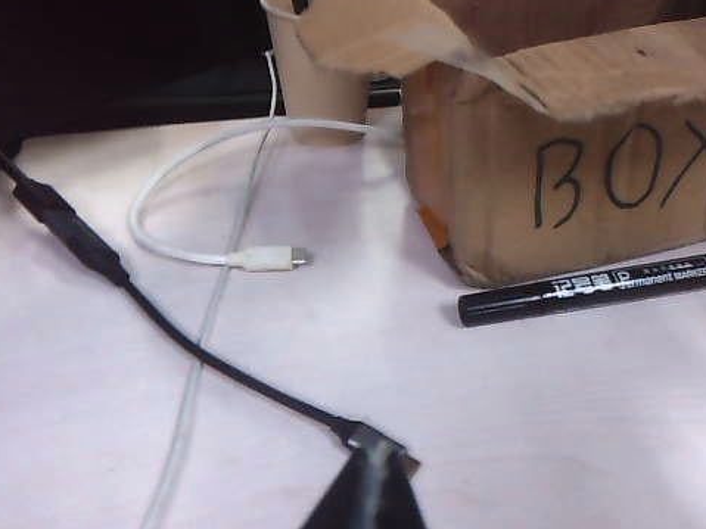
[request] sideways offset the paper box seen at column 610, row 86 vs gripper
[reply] Probably 2.6 inches to the right.
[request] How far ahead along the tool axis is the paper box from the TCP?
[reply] 6.5 inches in the pointing direction.
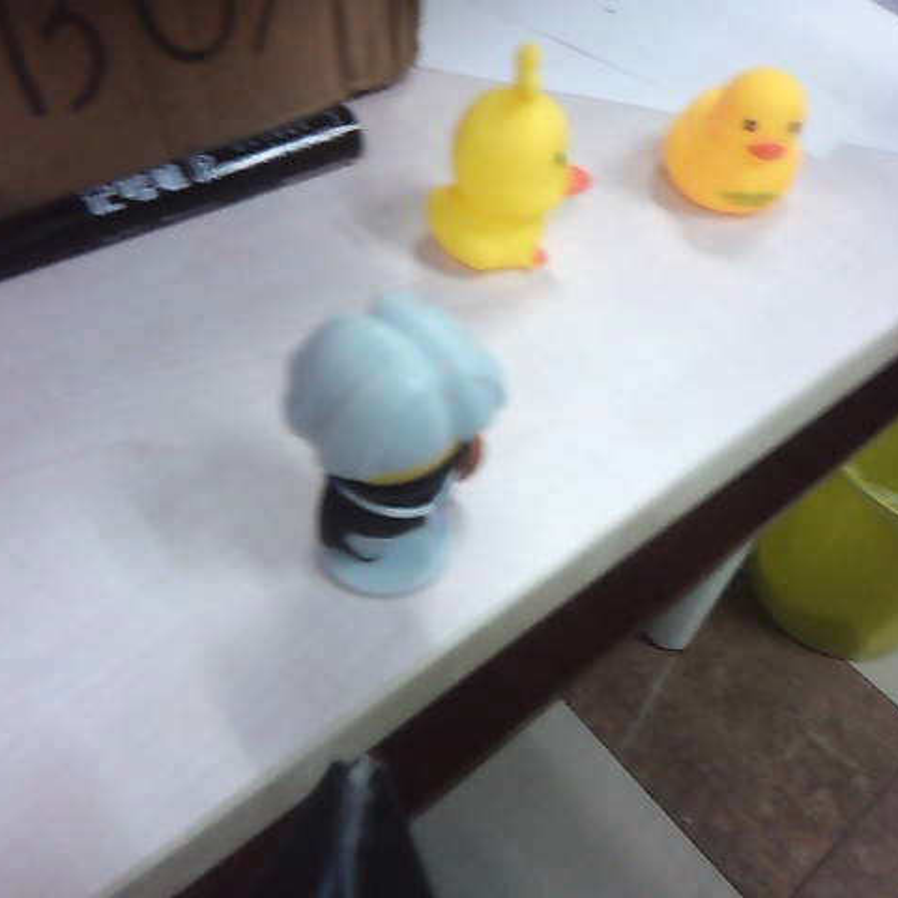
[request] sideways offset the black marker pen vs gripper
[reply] Probably 3.0 inches to the left.
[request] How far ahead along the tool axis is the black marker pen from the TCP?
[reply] 7.9 inches in the pointing direction.
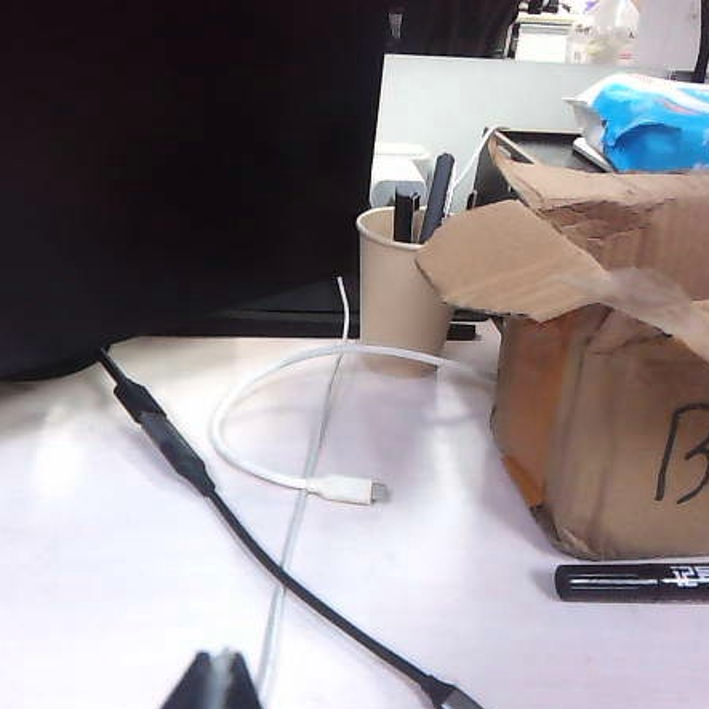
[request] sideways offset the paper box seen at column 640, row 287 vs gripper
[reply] Probably 5.1 inches to the right.
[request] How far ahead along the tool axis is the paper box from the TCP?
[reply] 7.0 inches in the pointing direction.
